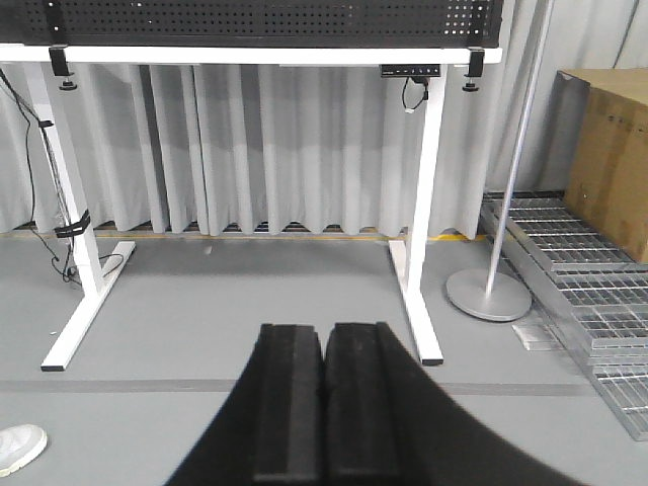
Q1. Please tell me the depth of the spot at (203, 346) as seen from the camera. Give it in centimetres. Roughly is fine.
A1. 148 cm

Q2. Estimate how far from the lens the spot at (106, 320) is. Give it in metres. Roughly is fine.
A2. 1.58 m

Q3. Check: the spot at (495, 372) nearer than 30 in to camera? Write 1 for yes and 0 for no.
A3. 0

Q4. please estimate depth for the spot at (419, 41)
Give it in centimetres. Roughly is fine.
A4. 108 cm

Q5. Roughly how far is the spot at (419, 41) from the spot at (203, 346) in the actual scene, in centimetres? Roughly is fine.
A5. 102 cm

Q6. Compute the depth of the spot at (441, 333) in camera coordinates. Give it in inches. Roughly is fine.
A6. 62 in

